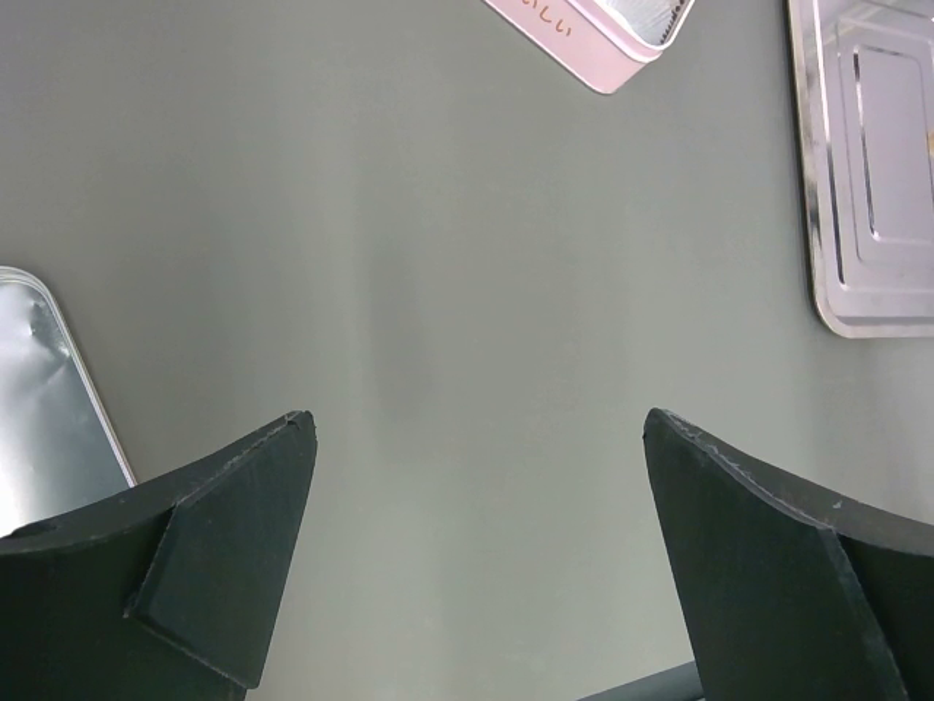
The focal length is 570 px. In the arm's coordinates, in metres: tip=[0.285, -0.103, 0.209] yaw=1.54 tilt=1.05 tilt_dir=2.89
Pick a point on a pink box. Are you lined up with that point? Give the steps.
Pink box: at (599, 47)
Going straight down, the gripper lands at: (364, 427)
Offset right in the image ≈ 0.139 m
Offset up in the image ≈ 0.243 m
Image right, in the arm's axes = (cos(yaw), sin(yaw)) = (cos(1.54), sin(1.54)) = (0.031, 1.000)
Image up, in the arm's axes = (-sin(yaw), cos(yaw)) = (-1.000, 0.031)
Move = offset right · image right + offset up · image up = 0.139 · (0.031, 1.000) + 0.243 · (-1.000, 0.031) = (-0.239, 0.147) m
Goal = tip + move = (0.285, -0.103) + (-0.239, 0.147) = (0.046, 0.044) m
Distance to move = √((-0.239)² + 0.147²) = 0.281 m
Lined up (within 0.02 m)? 0.281 ≥ 0.02, so no
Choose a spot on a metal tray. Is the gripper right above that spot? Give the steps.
Metal tray: at (63, 460)
Going straight down, the gripper lands at: (364, 427)
Offset right in the image ≈ -0.145 m
Offset up in the image ≈ -0.016 m
Image right, in the arm's axes = (cos(yaw), sin(yaw)) = (cos(1.54), sin(1.54)) = (0.031, 1.000)
Image up, in the arm's axes = (-sin(yaw), cos(yaw)) = (-1.000, 0.031)
Move = offset right · image right + offset up · image up = -0.145 · (0.031, 1.000) + (-0.016) · (-1.000, 0.031) = (0.012, -0.145) m
Goal = tip + move = (0.285, -0.103) + (0.012, -0.145) = (0.297, -0.248) m
Distance to move = √(0.012² + (-0.145)²) = 0.145 m
Lined up (within 0.02 m)? 0.145 ≥ 0.02, so no
